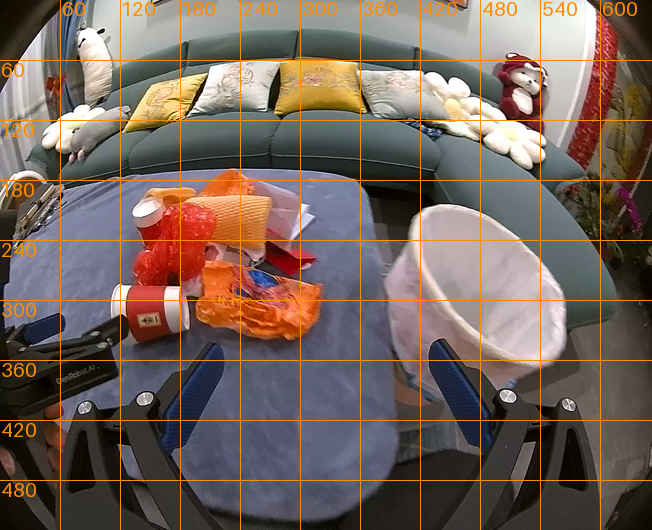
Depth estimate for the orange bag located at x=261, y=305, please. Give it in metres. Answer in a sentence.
It's about 0.27 m away.
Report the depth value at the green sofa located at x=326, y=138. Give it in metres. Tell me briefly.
About 0.87 m from the camera.
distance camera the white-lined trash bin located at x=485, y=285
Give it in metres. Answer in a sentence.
The depth is 0.38 m.
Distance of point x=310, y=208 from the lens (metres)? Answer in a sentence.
I'd say 0.43 m.
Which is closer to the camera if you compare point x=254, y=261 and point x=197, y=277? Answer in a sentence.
The nearer one is point x=197, y=277.
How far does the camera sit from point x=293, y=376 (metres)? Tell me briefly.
0.25 m from the camera.
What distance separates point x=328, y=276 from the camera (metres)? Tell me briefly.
0.34 m, roughly.
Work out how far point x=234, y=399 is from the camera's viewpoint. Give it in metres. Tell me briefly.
Somewhere near 0.22 m.
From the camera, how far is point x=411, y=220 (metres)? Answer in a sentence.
That's 1.18 m.
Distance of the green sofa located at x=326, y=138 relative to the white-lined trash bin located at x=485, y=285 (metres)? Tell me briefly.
Straight line: 0.78 m.
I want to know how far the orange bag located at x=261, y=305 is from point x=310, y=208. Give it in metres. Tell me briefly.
About 0.22 m, straight-line.
